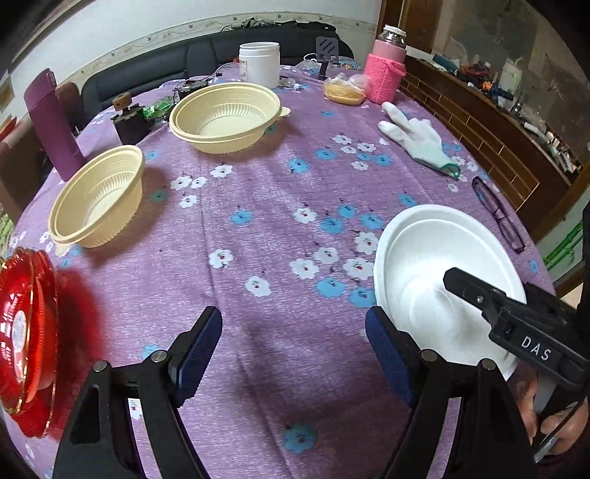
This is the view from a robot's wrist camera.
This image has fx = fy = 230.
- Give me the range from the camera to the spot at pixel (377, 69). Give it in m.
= 0.325
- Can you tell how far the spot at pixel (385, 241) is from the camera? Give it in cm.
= 14.0
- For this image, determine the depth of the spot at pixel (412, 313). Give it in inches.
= 6.4
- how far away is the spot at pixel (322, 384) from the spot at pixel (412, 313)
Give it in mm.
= 93
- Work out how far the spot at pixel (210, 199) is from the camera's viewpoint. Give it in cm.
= 21.9
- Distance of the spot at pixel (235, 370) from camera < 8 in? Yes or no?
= yes
